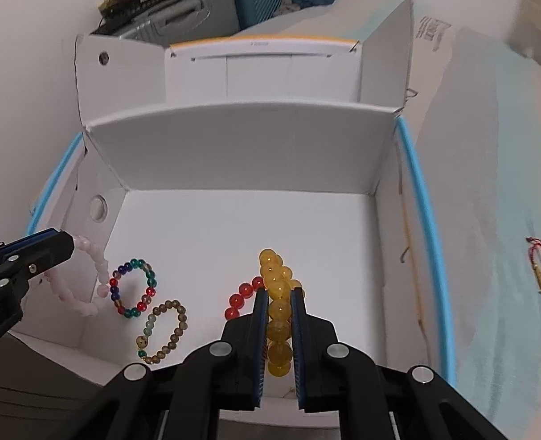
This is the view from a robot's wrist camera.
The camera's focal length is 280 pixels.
the point at [389, 130] distance from the point at [468, 251] (inches):
6.6
the point at [460, 94] range from camera (inches):
17.2
more distant: the point at [422, 349] or the point at [329, 384]:
point at [422, 349]
the point at [300, 25] distance to camera (inches):
26.1
distance from the point at [286, 182] to the point at [329, 384] (inches):
10.2
distance the point at [460, 94] to the point at [300, 25] (inches):
19.5
